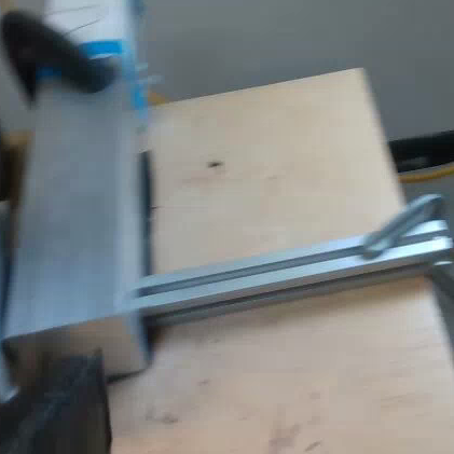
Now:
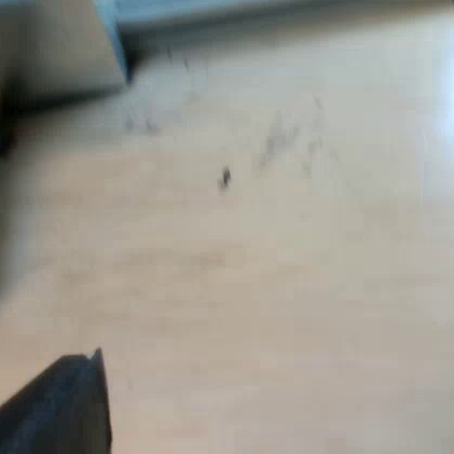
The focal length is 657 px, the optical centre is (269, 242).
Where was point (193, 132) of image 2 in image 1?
[208, 422]
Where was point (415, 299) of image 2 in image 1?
out of view
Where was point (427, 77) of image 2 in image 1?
[408, 372]
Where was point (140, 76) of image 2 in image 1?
[160, 353]
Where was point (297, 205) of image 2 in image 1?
out of view
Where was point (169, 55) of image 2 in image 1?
[186, 331]
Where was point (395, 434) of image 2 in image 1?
out of view
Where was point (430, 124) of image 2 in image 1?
[413, 427]
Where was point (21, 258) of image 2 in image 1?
out of view
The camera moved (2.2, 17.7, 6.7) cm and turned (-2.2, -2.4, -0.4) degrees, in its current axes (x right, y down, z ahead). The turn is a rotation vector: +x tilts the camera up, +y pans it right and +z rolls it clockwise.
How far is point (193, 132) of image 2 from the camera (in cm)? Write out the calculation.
Match in image 1: (208, 422)
Lens distortion: small
With the camera's turn undone = (208, 422) rotated by (2.2, 2.4, 0.4) degrees = (235, 394)
Shift in y = 394 − 132 = 262 px
Pixels from centre = 394 − 242 = 152 px
Depth = (focal length × move down − pixels from centre × move ahead) ÷ shift = (657 × 17.7 − 152 × 6.7) ÷ 262 = (11628.9 − 1018.4) ÷ 262 = 10610.5 ÷ 262 = 40.5 cm
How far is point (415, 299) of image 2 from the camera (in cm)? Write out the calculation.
Match in image 1: out of view, so can't triangulate
Depth ≈ 31.3 cm
